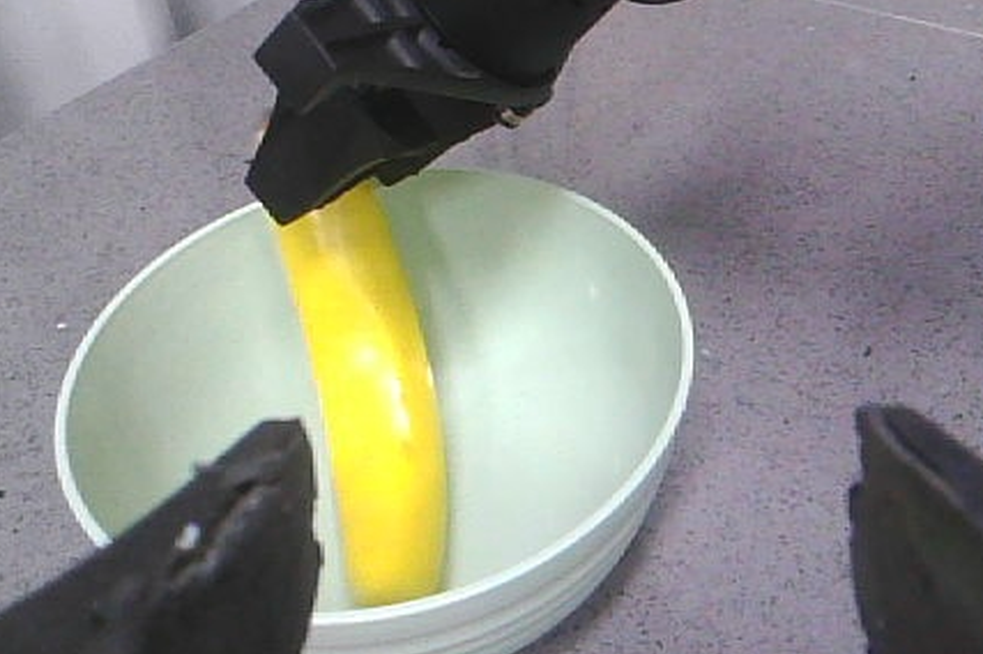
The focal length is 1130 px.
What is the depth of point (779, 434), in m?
0.439
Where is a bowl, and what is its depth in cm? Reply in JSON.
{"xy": [558, 332], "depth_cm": 42.9}
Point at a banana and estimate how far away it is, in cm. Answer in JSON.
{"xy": [348, 279], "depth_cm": 39.7}
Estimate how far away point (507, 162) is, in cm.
58.9
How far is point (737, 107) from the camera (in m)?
0.622
